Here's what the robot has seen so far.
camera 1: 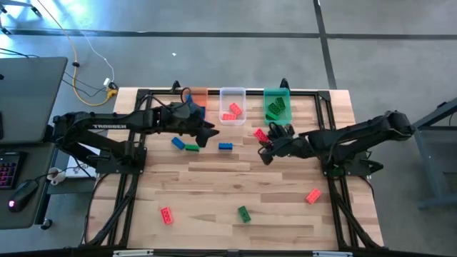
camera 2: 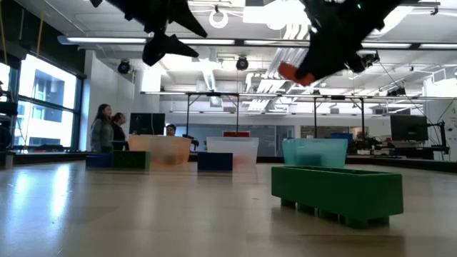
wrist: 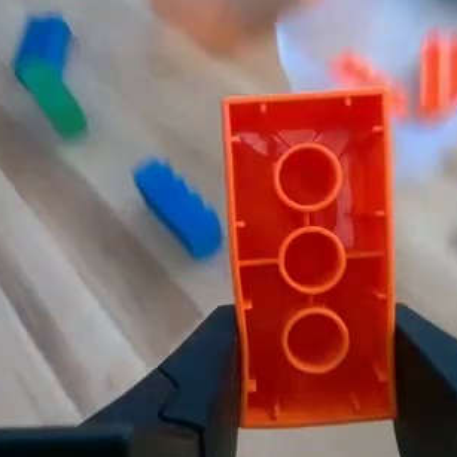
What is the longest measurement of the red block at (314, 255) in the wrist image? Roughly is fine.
approx. 63 mm
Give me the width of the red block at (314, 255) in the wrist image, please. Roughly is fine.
approx. 31 mm
